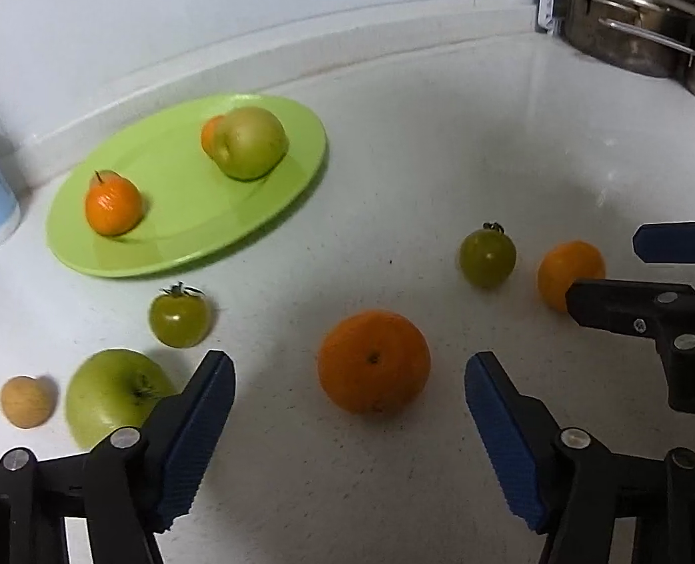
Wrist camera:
- Need depth of the spot at 194,357 from the camera.
[A] 0.099 m [B] 0.052 m [C] 0.187 m [D] 0.028 m
- C
- Work out how far the spot at 623,359 is from the camera's viewpoint.
[A] 0.162 m [B] 0.097 m
- A
- Looking at this photo, is the small tan fruit at 29,401 or the spot at 42,168 farther from where the picture was taken?
[A] the small tan fruit at 29,401 [B] the spot at 42,168
- B
- From the camera's point of view, is the spot at 308,261 or the spot at 487,525 farther away?
[A] the spot at 308,261 [B] the spot at 487,525
- A
- distance from the spot at 194,357 to the small tan fruit at 29,401?
[A] 0.160 m [B] 0.275 m [C] 0.055 m [D] 0.094 m
- D
